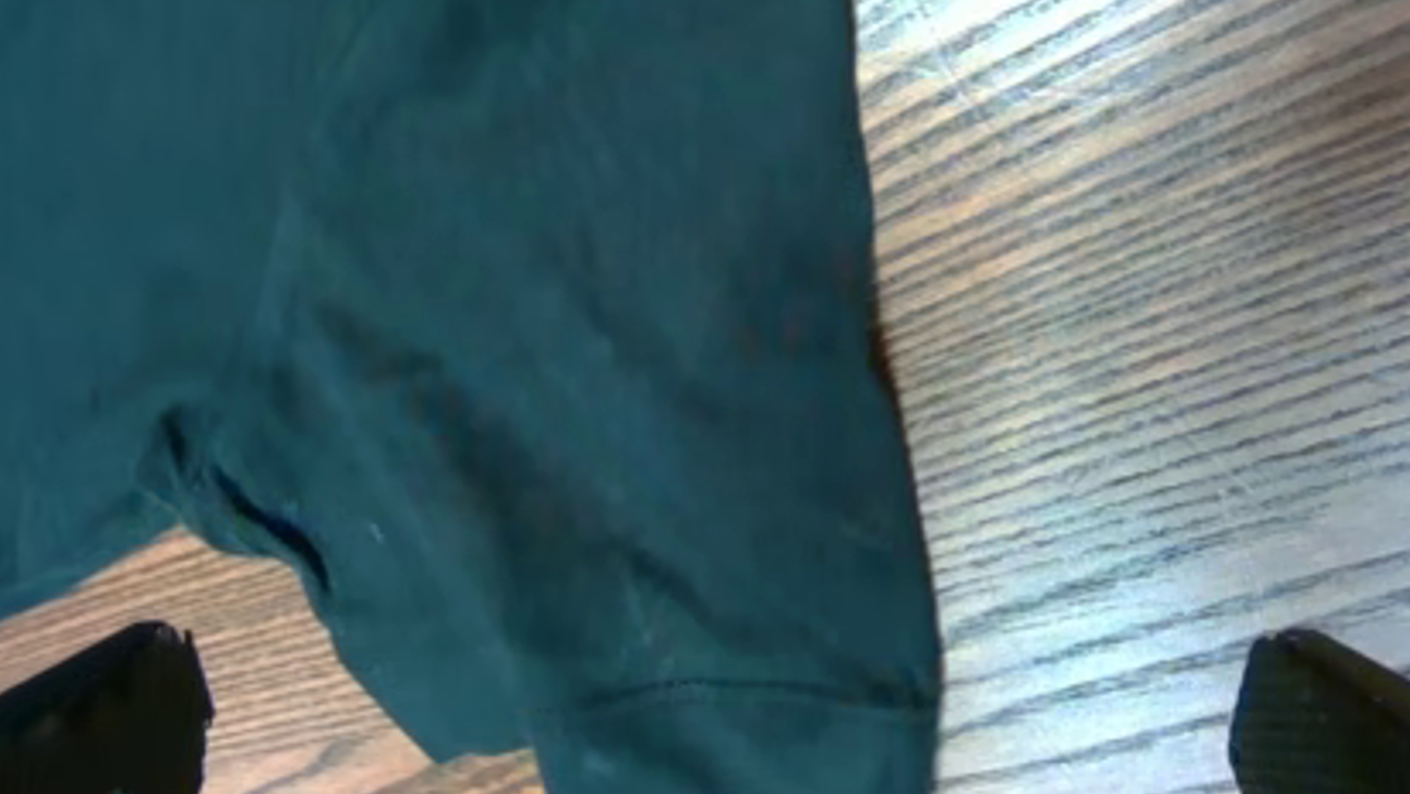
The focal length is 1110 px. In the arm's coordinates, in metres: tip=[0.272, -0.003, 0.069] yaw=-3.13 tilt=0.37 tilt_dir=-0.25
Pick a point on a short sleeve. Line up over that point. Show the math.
Short sleeve: at (665, 491)
Where the gripper would land: (908, 351)
Offset right in the image ≈ -0.038 m
Offset up in the image ≈ -0.031 m
Image right, in the arm's axes = (cos(yaw), sin(yaw)) = (cos(-3.13), sin(-3.13)) = (-1.000, -0.012)
Image up, in the arm's axes = (-sin(yaw), cos(yaw)) = (0.012, -1.000)
Move = offset right × image right + offset up × image up = -0.038 × (-1.000, -0.012) + (-0.031) × (0.012, -1.000) = (0.038, 0.031) m
Goal = tip + move = (0.272, -0.003) + (0.038, 0.031) = (0.310, 0.028) m
Length of the move = √(0.038² + 0.031²) = 0.049 m
Lined up before the move (within 0.02 m)? 0.049 ≥ 0.02, so no
